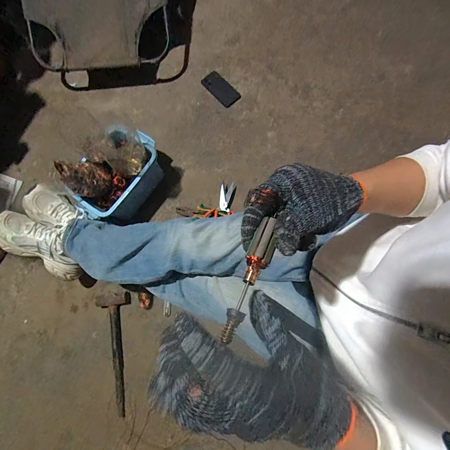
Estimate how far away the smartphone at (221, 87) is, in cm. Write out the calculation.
Edge pixels: (206, 75), (235, 103)
True span across the view ~ 14.6 cm
Span in the image = sqrt((235 - 206)**2 + (103 - 75)**2) = 40 px
Focal length ~ 260 px
Distance = focal length * true span / span in the image = 260 * 14.6 / 40 = 94.9 cm
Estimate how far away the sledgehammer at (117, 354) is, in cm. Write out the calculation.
Edge pixels: (120, 291), (120, 417)
True span across the view ~ 39.1 cm
Span in the image = 417 - 291 = 126 px
Distance = focal length * true span / span in the image = 260 * 39.1 / 126 = 80.7 cm
